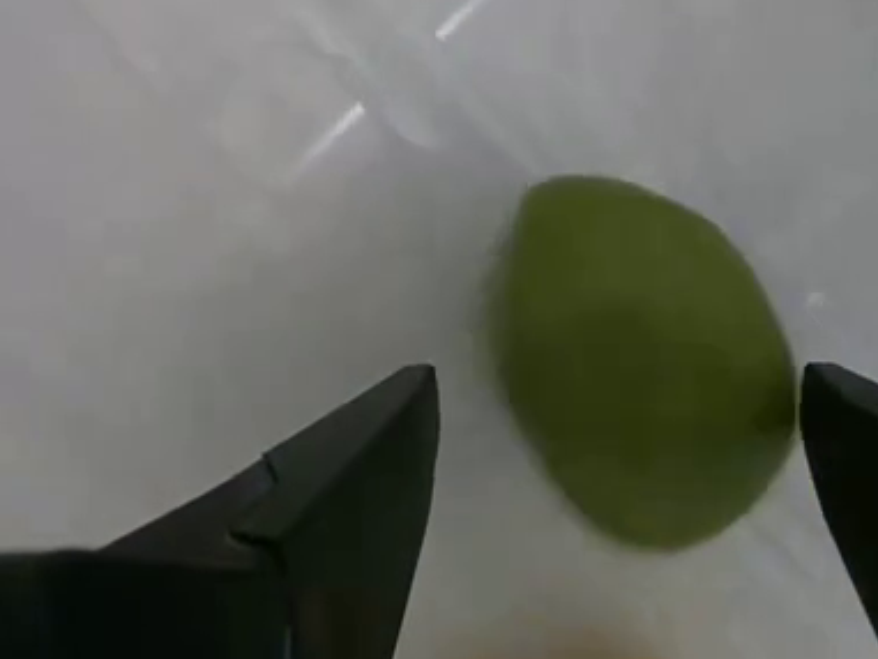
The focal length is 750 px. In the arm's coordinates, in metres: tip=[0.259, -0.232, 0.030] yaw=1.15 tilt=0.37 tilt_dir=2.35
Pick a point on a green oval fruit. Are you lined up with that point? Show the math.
Green oval fruit: pixel (644, 358)
Spot straight below the gripper: (619, 393)
Offset right in the picture ~ 0.004 m
Offset up in the picture ~ 0.005 m
Picture right, in the arm's axes = (cos(yaw), sin(yaw)) = (cos(1.15), sin(1.15)) = (0.408, 0.913)
Picture up, in the arm's axes = (-sin(yaw), cos(yaw)) = (-0.913, 0.408)
Move = offset right * picture right + offset up * picture up = 0.004 * (0.408, 0.913) + 0.005 * (-0.913, 0.408) = (-0.003, 0.006) m
Target = tip + move = (0.259, -0.232) + (-0.003, 0.006) = (0.256, -0.226) m
Distance to move = sqrt((-0.003)**2 + 0.006**2) = 0.007 m
Lined up (within 0.02 m)? 0.007 < 0.02, so yes
